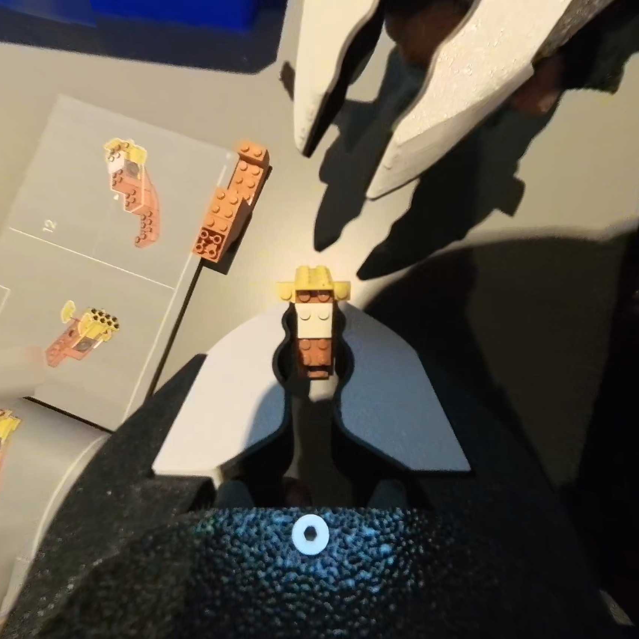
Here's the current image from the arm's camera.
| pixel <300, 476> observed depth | 0.171 m |
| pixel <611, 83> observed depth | 0.189 m |
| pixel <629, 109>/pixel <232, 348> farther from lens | pixel <629, 109> |
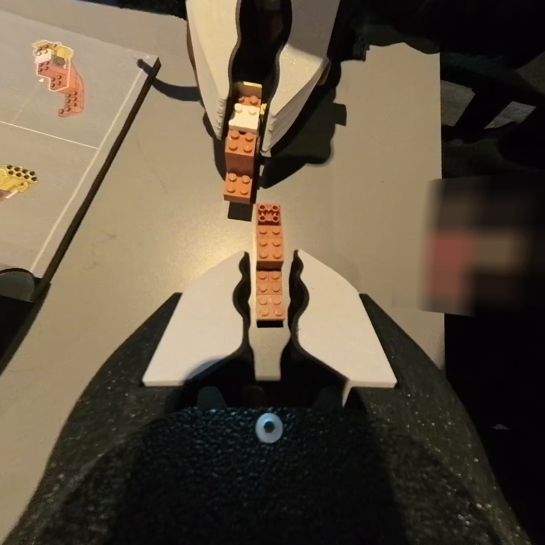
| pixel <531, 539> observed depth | 0.164 m |
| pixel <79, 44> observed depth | 0.172 m |
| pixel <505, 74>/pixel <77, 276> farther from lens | pixel <505, 74> |
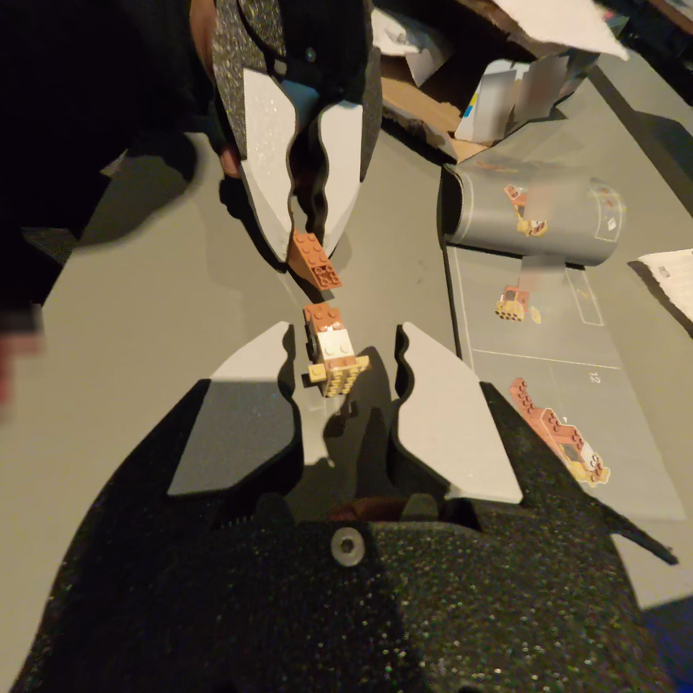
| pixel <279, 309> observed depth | 0.184 m |
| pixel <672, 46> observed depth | 1.586 m |
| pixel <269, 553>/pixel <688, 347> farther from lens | pixel <688, 347> |
